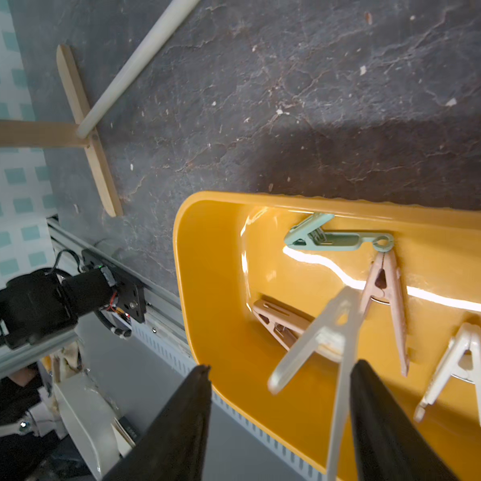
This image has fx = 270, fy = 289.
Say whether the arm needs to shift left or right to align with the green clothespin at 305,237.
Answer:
right
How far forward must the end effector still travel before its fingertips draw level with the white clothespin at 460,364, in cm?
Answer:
5.1
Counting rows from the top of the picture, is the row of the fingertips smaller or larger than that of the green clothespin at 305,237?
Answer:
larger
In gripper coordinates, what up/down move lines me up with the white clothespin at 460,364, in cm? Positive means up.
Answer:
-5.2
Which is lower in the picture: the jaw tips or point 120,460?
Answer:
point 120,460
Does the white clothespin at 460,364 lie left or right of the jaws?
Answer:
right
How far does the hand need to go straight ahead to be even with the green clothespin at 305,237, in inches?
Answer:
4.3
